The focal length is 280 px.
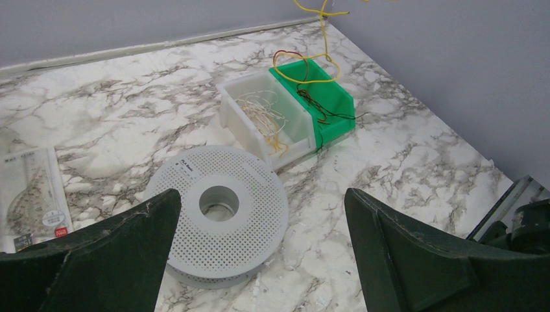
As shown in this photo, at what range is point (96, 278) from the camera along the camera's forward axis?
0.078 m

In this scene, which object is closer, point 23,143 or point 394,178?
point 23,143

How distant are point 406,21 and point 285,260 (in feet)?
2.356

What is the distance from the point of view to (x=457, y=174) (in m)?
0.639

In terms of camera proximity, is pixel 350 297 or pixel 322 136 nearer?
pixel 350 297

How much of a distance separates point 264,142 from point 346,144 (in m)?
0.223

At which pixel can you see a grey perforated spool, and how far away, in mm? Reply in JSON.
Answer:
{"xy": [217, 211], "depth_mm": 452}

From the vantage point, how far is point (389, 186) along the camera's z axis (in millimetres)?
569

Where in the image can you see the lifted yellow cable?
(325, 43)

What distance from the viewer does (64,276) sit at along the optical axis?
2.60 inches

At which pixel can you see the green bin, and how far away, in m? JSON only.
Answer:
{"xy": [340, 104], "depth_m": 0.599}

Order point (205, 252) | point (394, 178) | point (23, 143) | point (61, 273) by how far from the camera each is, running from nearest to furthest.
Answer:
point (61, 273)
point (205, 252)
point (23, 143)
point (394, 178)

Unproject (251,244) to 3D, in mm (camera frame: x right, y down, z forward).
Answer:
(-34, 111, 368)

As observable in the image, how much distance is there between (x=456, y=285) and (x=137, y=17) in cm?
71.7

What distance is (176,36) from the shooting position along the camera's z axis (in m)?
0.684

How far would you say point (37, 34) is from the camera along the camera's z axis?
1.689ft

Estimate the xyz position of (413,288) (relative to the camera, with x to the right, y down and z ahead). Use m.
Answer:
(0.038, 0.036, 0.078)

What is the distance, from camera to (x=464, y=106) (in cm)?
73.4

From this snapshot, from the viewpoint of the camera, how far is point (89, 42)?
1.896 ft

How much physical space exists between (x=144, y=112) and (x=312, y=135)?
1.053 ft

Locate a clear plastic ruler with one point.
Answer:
(35, 201)
